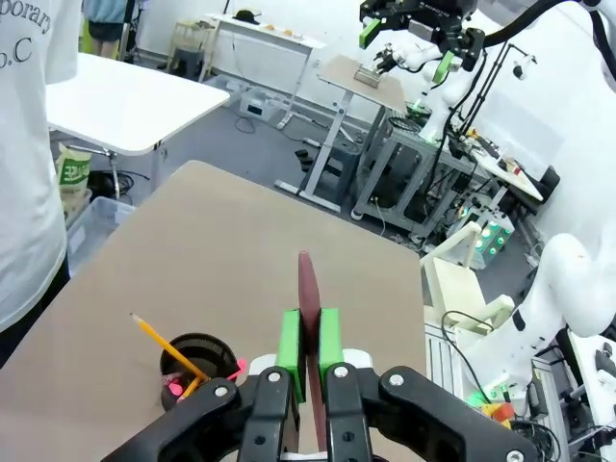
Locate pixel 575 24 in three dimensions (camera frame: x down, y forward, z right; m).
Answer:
(-2.789, 2.956, 3.494)

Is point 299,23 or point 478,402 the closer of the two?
point 478,402

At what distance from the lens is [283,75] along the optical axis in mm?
3989

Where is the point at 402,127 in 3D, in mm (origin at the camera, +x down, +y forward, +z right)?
(-764, 2294, 656)

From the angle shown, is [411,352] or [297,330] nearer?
[297,330]

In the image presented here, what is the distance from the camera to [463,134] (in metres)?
2.625

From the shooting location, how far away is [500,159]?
7.770 ft

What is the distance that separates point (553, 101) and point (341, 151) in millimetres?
3516

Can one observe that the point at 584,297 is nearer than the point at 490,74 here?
Yes

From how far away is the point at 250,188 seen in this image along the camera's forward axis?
0.787 meters

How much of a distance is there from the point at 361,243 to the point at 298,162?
2.472 metres

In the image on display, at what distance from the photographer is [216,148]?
2.840 m

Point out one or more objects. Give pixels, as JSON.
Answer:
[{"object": "pen holder", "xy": [200, 361]}]

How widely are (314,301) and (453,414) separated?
76 millimetres

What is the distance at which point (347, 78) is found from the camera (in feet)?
7.558

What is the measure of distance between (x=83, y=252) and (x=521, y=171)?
2954mm

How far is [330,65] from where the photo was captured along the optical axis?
2455 mm

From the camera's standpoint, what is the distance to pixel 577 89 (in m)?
3.420
